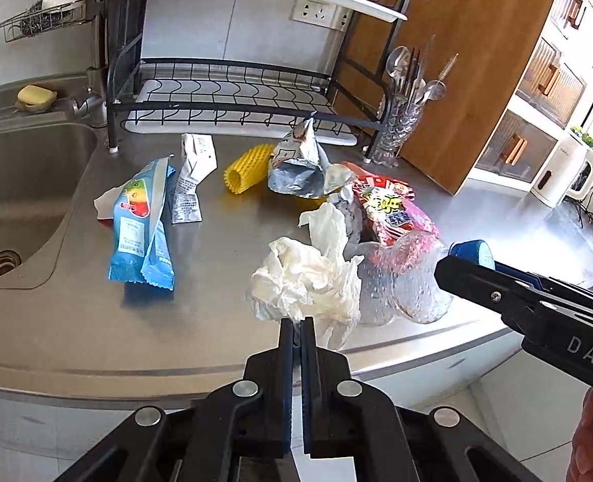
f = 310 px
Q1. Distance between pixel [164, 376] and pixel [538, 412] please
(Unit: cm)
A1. 130.2 cm

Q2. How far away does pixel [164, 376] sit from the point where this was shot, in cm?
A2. 20.2 cm

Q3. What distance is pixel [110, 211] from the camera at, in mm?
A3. 298 mm

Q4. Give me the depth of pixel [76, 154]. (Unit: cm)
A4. 47.6 cm

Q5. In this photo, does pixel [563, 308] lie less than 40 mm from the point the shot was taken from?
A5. no

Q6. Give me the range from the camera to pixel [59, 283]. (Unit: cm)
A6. 22.4 cm

